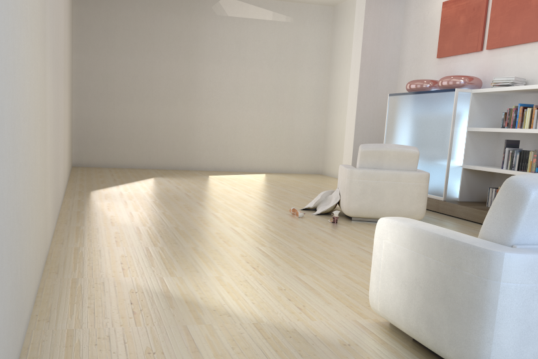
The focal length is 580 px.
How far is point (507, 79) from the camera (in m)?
6.840
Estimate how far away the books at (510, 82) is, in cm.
686.4
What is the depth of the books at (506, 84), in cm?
686.0
